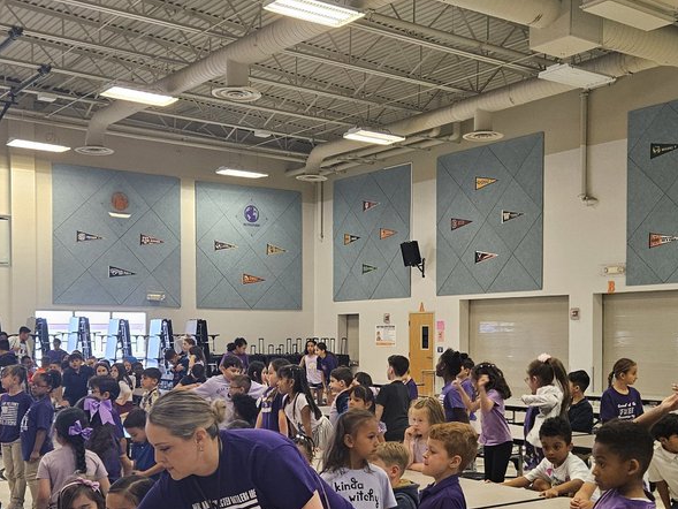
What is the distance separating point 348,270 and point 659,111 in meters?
7.74

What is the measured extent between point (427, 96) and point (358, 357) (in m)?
5.80

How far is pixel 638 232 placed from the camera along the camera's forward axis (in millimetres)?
12951

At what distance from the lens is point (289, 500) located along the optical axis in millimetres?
2508

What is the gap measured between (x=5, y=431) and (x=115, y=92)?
5.00m

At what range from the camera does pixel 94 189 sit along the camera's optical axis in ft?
55.8

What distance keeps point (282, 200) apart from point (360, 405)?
13.4 meters

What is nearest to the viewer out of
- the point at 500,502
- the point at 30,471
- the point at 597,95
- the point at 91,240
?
the point at 500,502

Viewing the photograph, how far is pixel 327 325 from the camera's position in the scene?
19043mm

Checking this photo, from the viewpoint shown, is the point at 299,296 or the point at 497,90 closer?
the point at 497,90

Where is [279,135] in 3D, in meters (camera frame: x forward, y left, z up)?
(16.24, 1.12, 2.19)

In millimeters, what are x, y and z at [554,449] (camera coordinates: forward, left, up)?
(5232, -1342, -1219)

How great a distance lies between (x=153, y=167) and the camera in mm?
17746

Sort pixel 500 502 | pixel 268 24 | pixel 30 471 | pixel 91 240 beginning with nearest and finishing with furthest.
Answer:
pixel 500 502
pixel 30 471
pixel 268 24
pixel 91 240

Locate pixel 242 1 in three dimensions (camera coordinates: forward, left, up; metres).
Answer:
(11.76, 1.29, 3.34)

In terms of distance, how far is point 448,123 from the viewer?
51.9 feet

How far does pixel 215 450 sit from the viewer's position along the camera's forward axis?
251 centimetres

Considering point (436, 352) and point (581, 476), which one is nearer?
point (581, 476)

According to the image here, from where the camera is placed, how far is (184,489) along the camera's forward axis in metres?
2.62

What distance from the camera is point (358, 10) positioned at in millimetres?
8676

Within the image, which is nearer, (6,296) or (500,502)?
(500,502)

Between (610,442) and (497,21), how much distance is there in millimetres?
10425

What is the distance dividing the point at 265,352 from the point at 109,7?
9193mm
